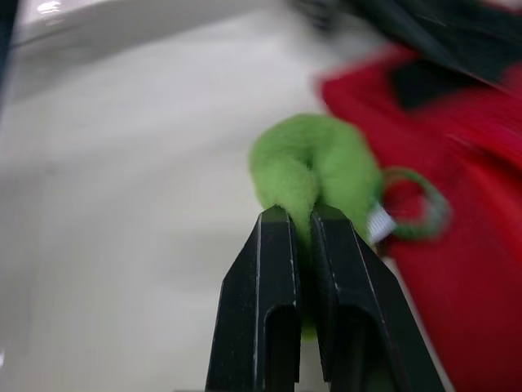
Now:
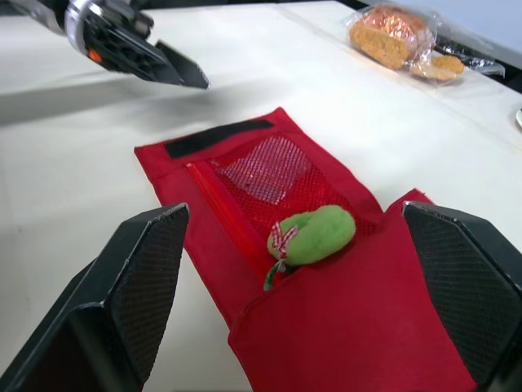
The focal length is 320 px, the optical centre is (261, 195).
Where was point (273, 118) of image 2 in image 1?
out of view
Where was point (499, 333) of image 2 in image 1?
on the gripper
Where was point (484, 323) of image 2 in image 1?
on the gripper
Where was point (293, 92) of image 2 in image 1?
out of view
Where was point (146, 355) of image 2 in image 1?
on the gripper
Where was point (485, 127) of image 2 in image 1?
out of view
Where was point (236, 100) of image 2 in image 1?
out of view
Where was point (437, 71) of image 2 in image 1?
out of view
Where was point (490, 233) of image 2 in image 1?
on the gripper
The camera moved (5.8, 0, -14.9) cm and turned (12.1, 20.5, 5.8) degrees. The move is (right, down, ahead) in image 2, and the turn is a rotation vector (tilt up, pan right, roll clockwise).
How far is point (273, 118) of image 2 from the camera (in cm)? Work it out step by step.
Match in image 1: out of view, so can't triangulate
Estimated depth ≈ 38.2 cm
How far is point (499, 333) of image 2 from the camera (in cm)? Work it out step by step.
Match in image 1: it moves with the camera, so can't triangulate
Estimated depth ≈ 6.1 cm
